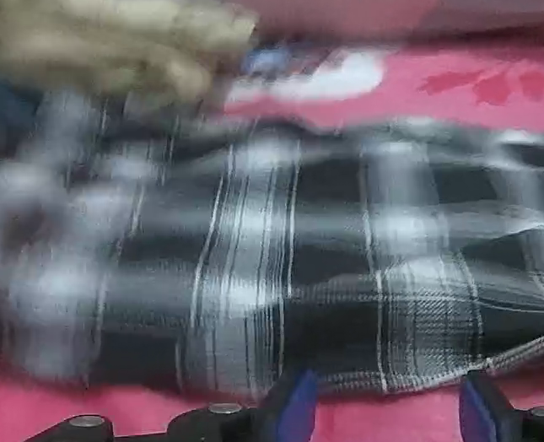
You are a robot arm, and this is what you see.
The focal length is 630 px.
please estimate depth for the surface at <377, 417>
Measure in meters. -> Around 0.185 meters.
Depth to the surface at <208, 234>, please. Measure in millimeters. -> Around 248 millimeters.
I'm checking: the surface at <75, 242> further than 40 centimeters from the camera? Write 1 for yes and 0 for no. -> 0
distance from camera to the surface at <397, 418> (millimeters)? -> Around 183 millimeters.
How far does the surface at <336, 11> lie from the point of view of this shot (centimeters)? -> Around 54.8 centimeters.
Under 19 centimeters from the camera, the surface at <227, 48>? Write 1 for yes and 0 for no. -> 0
